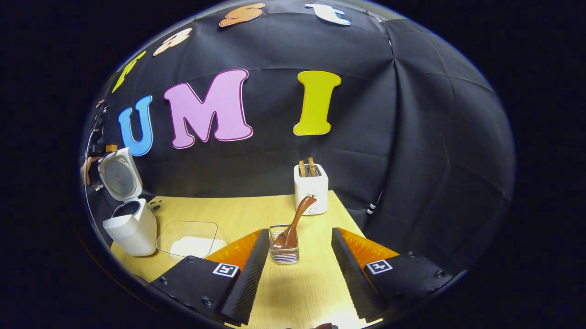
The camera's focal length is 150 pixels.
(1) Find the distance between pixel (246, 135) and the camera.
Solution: Roughly 51.8 centimeters.
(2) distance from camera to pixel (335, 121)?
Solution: Depth: 57.0 centimeters.
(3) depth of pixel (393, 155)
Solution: 55.4 centimeters from the camera.
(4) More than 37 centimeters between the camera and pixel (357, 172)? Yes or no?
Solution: yes
